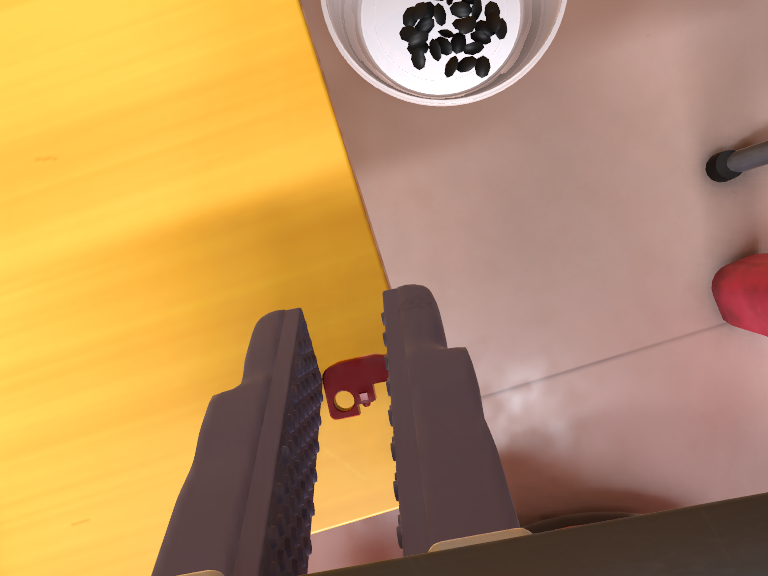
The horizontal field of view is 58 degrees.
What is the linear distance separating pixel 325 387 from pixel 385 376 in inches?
0.53

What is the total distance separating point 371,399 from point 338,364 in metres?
0.011

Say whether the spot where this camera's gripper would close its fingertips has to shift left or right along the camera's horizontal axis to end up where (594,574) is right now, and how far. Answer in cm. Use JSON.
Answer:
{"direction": "right", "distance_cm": 2.5}

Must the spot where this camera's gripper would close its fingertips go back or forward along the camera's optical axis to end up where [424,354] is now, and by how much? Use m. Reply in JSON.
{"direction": "back", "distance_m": 0.034}

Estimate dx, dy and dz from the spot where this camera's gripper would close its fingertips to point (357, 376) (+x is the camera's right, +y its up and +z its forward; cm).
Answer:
(0.1, -0.9, 0.1)

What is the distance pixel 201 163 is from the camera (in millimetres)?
196

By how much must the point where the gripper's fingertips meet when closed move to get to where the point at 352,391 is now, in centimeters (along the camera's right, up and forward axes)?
(0.0, -1.2, 0.1)

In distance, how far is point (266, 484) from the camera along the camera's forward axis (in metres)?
0.098

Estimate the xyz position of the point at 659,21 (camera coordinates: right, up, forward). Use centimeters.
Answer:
(27.7, 26.8, 69.7)

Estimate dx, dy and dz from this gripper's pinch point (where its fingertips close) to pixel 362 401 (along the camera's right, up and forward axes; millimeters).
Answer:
(2, -14, 1)

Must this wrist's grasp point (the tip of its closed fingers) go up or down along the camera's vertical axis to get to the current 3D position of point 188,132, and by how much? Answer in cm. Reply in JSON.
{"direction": "up", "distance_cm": 5.5}

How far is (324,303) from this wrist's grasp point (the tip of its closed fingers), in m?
0.044

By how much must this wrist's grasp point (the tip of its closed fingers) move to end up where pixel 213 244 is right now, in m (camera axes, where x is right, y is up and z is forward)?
(-0.041, 0.023, 0.044)

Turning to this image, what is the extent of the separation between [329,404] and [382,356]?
0.016m

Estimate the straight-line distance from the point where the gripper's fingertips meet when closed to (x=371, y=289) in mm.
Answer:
44

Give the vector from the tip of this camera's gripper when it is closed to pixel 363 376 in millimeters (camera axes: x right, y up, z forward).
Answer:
(3, -9, 1)

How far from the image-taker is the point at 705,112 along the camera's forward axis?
2.284 ft

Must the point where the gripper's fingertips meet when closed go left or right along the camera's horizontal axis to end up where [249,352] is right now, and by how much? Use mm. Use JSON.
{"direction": "left", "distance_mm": 19}

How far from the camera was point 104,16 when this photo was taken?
7.74 inches

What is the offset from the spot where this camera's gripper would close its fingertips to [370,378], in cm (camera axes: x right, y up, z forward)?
(0.4, -0.9, 0.1)
